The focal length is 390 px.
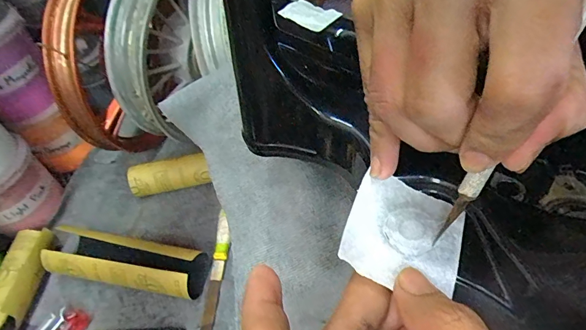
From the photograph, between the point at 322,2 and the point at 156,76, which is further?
the point at 322,2

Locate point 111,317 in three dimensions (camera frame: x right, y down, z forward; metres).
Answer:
(-0.311, 0.262, 0.678)

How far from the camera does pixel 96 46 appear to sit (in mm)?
878

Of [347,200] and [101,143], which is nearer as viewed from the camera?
[347,200]

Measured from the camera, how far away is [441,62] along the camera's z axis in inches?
5.02

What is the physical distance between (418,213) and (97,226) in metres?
0.775

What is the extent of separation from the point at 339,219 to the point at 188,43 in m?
0.591

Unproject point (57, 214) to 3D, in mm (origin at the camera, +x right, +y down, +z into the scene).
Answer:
(-499, 104, 834)

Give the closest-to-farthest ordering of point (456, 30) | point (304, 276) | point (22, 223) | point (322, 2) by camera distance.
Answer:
point (456, 30)
point (304, 276)
point (22, 223)
point (322, 2)

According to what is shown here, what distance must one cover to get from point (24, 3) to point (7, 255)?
0.467m

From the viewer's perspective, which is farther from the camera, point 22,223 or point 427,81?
point 22,223

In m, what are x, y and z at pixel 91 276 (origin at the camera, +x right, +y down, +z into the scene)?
(-0.353, 0.194, 0.689)

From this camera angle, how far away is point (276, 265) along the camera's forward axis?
0.935ft

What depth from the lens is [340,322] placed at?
15.1cm

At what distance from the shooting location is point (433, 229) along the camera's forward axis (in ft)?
0.565

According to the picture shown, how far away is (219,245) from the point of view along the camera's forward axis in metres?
0.723

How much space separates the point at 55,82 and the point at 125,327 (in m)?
0.432

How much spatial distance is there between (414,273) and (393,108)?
65 millimetres

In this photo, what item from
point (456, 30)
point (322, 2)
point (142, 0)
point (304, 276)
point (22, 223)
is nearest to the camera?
point (456, 30)

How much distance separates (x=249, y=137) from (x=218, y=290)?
51.2 cm

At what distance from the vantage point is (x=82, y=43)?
84.4cm

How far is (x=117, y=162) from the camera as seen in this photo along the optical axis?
0.885 m

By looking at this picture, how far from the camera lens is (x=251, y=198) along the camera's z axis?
31.1cm
